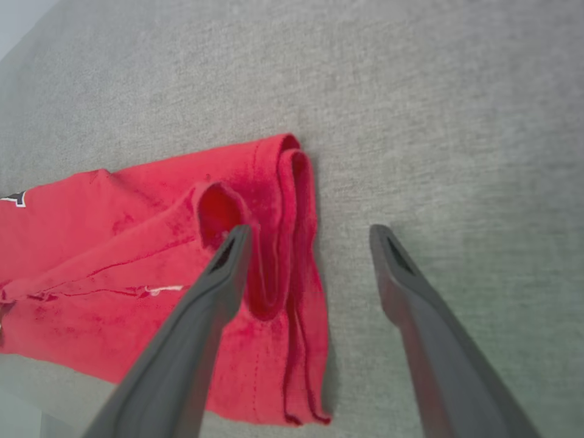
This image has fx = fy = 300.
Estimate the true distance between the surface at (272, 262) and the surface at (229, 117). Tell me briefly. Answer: Roughly 0.08 m in a straight line.
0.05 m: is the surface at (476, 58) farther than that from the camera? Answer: Yes.
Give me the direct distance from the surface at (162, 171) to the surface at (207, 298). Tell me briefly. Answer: Straight line: 0.11 m.
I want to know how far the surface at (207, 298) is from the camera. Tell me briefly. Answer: About 0.08 m from the camera.
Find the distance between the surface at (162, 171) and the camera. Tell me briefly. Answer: Around 0.17 m.
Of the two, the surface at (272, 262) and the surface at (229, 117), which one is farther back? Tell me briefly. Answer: It would be the surface at (229, 117).
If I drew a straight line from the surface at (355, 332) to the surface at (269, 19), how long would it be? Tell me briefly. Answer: My estimate is 0.16 m.
